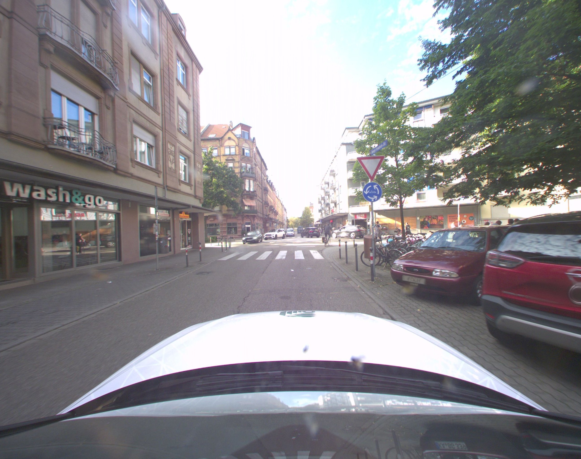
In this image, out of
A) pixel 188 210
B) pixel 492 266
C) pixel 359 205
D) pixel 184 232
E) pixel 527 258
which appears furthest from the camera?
pixel 359 205

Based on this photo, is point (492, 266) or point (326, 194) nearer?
point (492, 266)

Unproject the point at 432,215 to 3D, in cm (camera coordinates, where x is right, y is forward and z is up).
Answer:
(1837, 2903, 170)

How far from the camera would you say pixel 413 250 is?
5.34 meters

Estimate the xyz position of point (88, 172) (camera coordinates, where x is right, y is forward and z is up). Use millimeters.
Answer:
(-8074, 8509, 2171)

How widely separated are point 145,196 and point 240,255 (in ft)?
18.2

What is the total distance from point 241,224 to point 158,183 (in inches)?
1087

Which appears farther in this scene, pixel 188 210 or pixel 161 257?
pixel 188 210

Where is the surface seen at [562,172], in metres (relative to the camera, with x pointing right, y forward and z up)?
(7.56, 6.13, 1.56)

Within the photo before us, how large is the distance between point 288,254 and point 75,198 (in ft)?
30.0

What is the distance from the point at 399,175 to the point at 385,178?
1.93 metres

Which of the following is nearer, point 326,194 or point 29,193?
point 29,193

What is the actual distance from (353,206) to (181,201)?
85.9ft

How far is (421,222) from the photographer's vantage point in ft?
97.1

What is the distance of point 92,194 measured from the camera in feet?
27.9

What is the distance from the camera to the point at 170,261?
10735 millimetres

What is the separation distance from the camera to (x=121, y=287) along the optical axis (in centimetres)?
599

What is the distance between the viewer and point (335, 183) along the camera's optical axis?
145 ft

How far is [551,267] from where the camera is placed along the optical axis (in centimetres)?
203

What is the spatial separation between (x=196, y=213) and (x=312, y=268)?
12.7 metres

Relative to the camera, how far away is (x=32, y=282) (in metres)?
6.46

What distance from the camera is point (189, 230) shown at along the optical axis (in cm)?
1727

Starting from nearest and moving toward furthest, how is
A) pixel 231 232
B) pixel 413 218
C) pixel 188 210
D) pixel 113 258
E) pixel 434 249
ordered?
pixel 434 249
pixel 113 258
pixel 188 210
pixel 413 218
pixel 231 232
